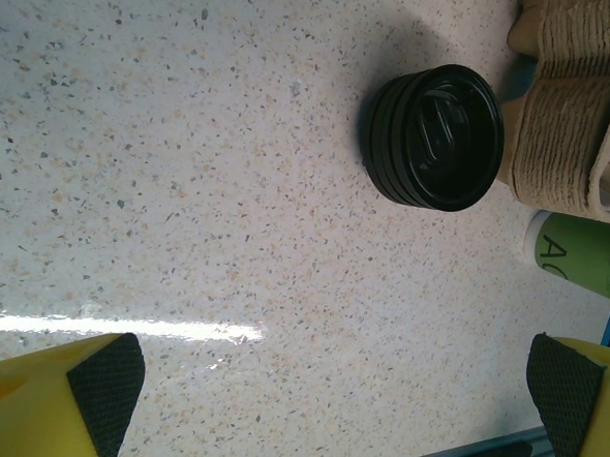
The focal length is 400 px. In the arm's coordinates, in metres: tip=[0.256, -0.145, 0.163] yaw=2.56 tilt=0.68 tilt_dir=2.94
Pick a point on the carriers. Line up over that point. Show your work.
Carriers: at (588, 116)
Going straight down, the gripper lands at: (164, 217)
Error right in the image ≈ 0.251 m
Error up in the image ≈ 0.052 m
Image right, in the arm's axes = (cos(yaw), sin(yaw)) = (cos(2.56), sin(2.56)) = (-0.836, 0.549)
Image up, in the arm's axes = (-sin(yaw), cos(yaw)) = (-0.549, -0.836)
Move = error right × image right + error up × image up = 0.251 × (-0.836, 0.549) + 0.052 × (-0.549, -0.836) = (-0.238, 0.094) m
New position = tip + move = (0.256, -0.145) + (-0.238, 0.094) = (0.018, -0.051) m
Distance to move = √((-0.238)² + 0.094²) = 0.256 m
Lined up already (within 0.02 m)? 0.256 ≥ 0.02, so no
